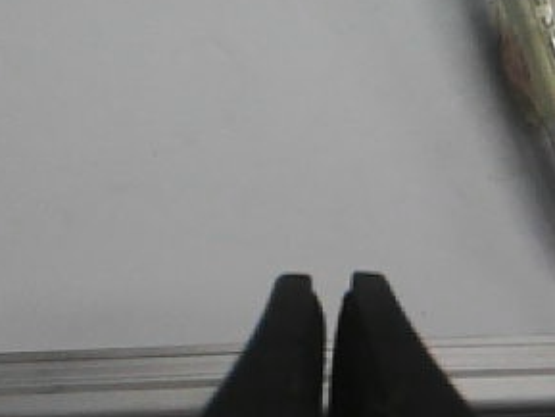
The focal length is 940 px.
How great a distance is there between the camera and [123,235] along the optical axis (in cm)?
28.6

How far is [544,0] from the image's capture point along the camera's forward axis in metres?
0.273

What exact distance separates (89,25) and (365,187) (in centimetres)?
10.1

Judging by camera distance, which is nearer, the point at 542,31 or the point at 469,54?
the point at 542,31

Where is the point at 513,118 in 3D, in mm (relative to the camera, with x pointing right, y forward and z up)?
(74, 294, 28)

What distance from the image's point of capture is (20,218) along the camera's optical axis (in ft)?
0.939

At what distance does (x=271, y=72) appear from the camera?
0.296 m

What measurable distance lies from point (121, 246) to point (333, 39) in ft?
0.299

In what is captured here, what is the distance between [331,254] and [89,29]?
10.3cm

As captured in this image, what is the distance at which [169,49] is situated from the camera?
0.974ft

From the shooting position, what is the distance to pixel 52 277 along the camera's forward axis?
28.3 centimetres

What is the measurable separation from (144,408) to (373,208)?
8.5 cm

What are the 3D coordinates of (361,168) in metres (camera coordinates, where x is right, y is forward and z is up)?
(0.026, 0.290, 0.012)

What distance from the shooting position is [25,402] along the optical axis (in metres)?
0.274

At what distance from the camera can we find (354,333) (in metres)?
0.100

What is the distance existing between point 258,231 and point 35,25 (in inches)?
3.77

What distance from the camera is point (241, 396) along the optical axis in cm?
8.7

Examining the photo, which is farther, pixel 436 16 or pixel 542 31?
pixel 436 16

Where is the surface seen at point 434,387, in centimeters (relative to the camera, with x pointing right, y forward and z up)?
(1.5, 9.0, -1.6)

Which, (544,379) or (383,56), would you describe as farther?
(383,56)

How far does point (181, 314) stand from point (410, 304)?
6.6cm
